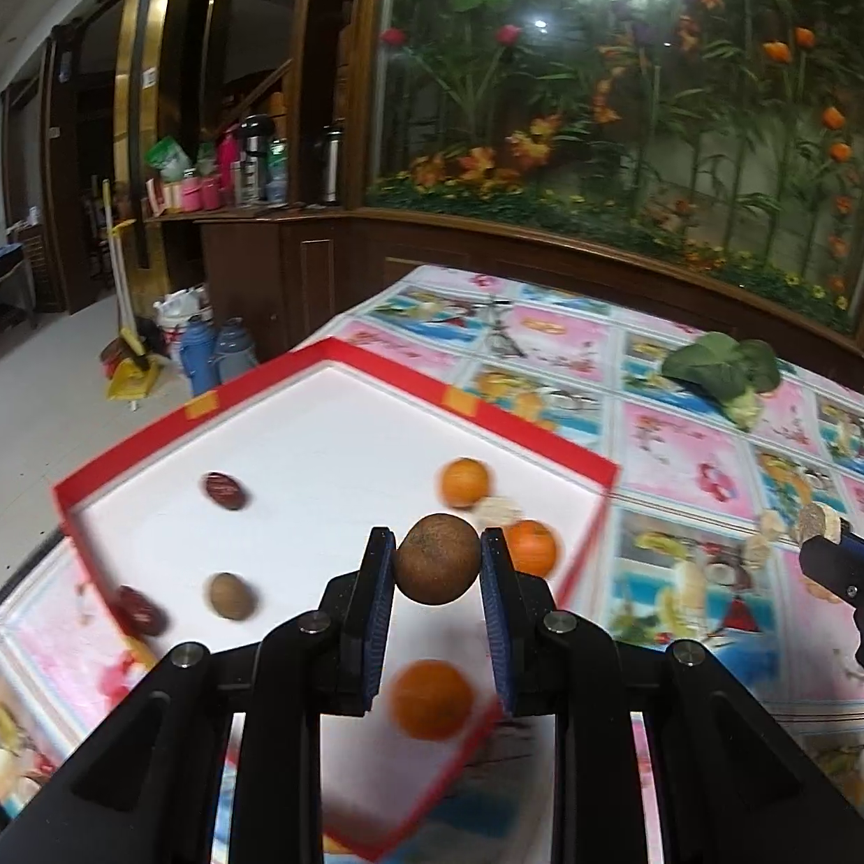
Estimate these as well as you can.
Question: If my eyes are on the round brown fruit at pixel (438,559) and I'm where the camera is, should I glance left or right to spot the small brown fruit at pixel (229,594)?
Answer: left

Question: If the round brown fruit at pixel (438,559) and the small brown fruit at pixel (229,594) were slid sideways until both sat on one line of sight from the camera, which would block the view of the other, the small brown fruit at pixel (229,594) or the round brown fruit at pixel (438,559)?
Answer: the round brown fruit

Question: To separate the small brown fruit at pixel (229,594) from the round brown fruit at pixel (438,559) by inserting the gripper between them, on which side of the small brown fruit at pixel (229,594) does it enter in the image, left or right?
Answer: right

